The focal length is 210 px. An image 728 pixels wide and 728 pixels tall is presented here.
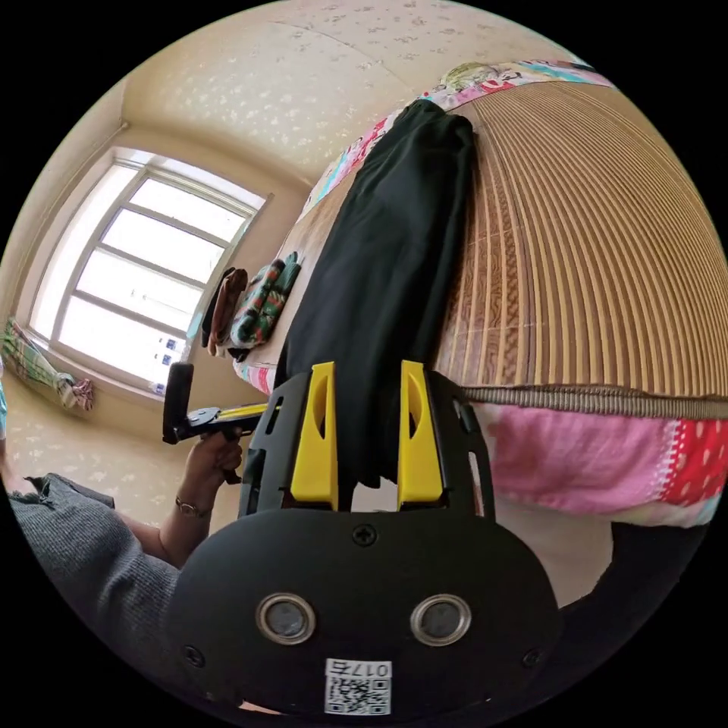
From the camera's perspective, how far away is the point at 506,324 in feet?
0.408

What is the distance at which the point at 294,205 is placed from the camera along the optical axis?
149.2cm

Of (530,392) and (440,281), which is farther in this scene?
(440,281)

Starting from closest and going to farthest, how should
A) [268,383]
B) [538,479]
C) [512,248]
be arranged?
1. [538,479]
2. [512,248]
3. [268,383]

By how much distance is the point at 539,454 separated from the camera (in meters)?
0.092

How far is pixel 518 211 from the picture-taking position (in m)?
0.132

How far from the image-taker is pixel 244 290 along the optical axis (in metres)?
0.758

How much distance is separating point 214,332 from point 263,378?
0.383 metres

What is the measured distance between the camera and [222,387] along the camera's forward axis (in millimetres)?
1330

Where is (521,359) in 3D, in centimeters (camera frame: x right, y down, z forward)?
(9.6, -0.7, 11.0)

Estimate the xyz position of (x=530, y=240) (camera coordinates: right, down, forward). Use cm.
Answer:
(13.2, -10.5, 12.0)

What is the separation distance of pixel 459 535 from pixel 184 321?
191.2 cm

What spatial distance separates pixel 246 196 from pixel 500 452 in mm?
2258

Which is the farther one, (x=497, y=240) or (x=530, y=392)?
(x=497, y=240)

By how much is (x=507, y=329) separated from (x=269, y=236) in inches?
74.48

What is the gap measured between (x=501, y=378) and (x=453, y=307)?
0.247 ft

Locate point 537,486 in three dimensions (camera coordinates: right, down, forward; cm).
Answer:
(10.4, 7.0, 9.2)

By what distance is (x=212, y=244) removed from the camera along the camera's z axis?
1323 mm

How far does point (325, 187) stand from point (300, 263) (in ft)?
2.291

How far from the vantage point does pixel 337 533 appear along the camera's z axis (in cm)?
4.5

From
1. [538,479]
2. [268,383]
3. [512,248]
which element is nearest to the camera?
[538,479]

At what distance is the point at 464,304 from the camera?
0.157 meters

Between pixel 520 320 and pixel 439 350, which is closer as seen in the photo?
pixel 520 320
